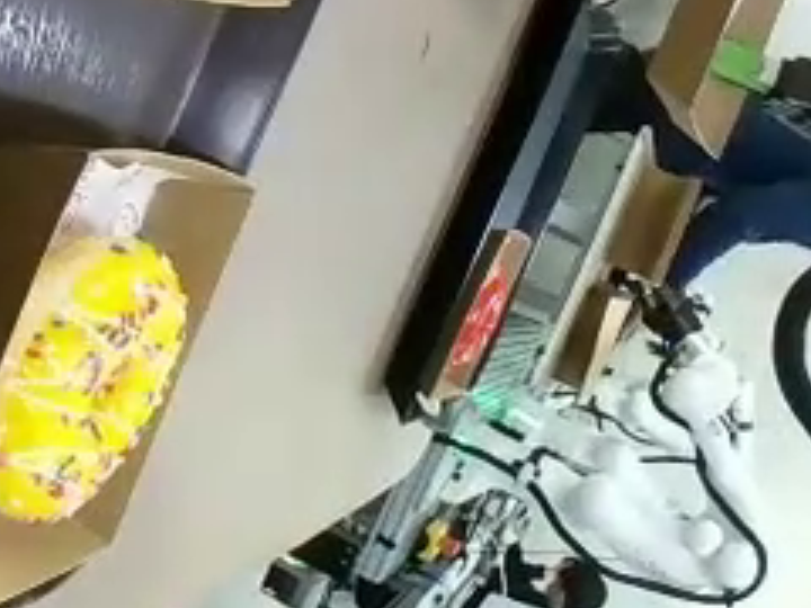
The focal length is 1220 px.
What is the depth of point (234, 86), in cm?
42.1
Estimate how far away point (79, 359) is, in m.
0.356
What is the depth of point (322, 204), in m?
0.624
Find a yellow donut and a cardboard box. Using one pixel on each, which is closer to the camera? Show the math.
Yellow donut: at (99, 336), depth ≈ 36.1 cm
Cardboard box: at (197, 228), depth ≈ 41.9 cm
Comparison: 36.1 < 41.9
Closer: yellow donut
